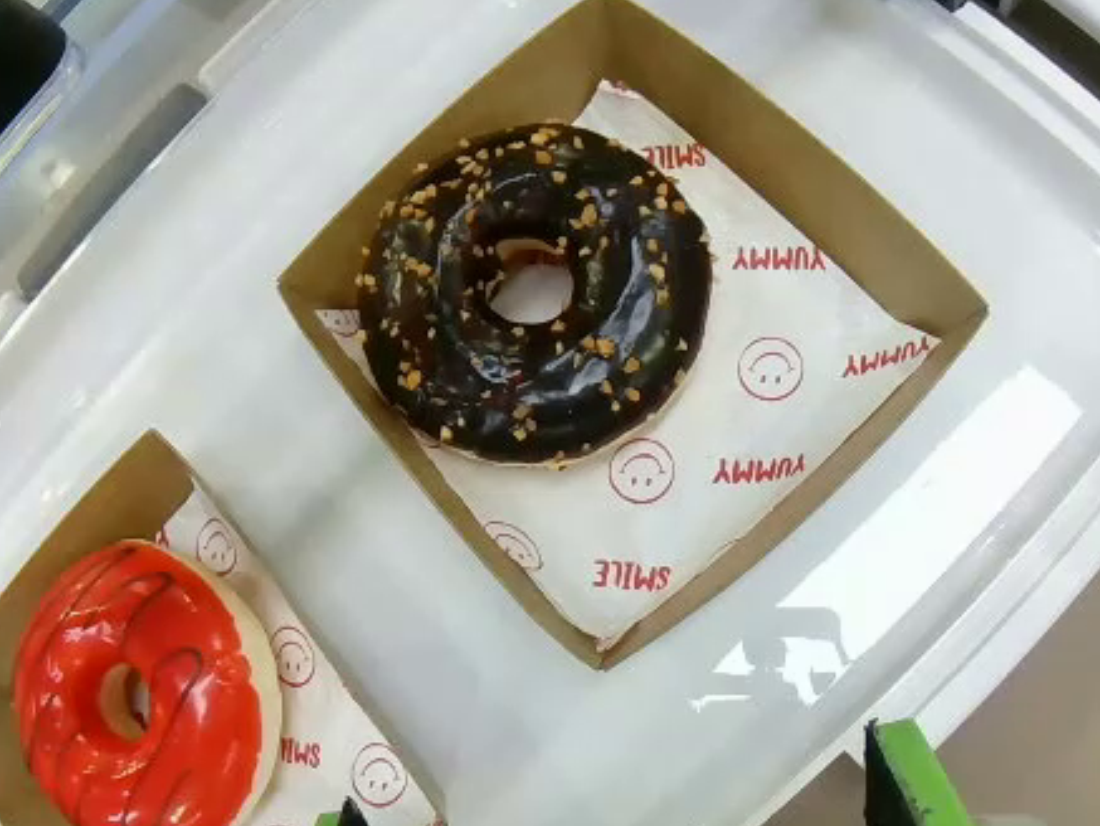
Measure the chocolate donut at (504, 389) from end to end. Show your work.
True size ~ 9.2 cm
Edge pixels: (358, 293), (708, 293)
Apparent size = 708 - 358 = 350 px
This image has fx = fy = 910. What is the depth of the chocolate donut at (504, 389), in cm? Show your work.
Depth = focal length * true size / apparent size = 910 * 9.2 / 350 = 23.9 cm
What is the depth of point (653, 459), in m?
0.234
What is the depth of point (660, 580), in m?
0.228
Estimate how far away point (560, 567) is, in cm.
23.1
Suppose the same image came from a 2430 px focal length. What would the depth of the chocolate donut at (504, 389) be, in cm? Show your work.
Depth = focal length * true size / apparent size = 2430 * 9.2 / 350 = 63.9 cm
